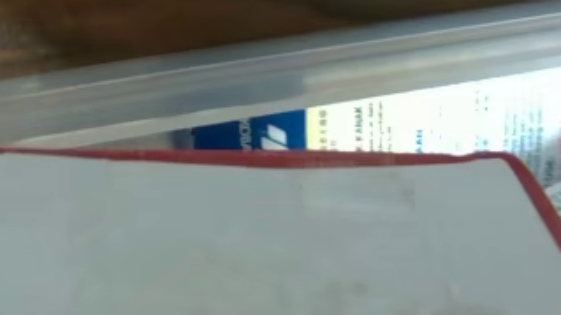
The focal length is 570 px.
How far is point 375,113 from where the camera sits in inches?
5.97

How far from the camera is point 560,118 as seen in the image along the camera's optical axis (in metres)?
0.172

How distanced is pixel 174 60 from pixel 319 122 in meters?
0.045

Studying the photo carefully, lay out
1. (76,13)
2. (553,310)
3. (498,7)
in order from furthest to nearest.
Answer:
(498,7)
(76,13)
(553,310)

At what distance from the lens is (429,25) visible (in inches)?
7.07

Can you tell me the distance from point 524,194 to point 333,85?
0.083m

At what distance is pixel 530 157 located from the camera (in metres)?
0.173

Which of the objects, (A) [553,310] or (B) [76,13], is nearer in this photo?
(A) [553,310]

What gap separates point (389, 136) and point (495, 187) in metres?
0.078

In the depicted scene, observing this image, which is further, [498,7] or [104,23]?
[498,7]

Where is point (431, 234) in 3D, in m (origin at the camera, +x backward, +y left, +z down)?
(-0.069, -0.017, 0.009)

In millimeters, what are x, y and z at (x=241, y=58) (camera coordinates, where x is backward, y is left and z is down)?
(-163, 12, -28)

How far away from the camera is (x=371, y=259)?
6.5 centimetres

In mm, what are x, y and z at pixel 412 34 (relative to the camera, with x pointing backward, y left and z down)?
(-176, -37, -35)

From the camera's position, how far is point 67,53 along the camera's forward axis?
0.151 m

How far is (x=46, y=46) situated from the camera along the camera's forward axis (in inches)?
5.88

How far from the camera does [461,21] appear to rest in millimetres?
182

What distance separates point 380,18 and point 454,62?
0.025m

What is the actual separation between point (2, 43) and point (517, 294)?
136mm

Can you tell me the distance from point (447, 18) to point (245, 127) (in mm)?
79

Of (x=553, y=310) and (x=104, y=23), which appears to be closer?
(x=553, y=310)

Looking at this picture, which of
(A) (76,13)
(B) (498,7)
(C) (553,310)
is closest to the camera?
(C) (553,310)

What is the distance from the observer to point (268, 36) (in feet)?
0.551
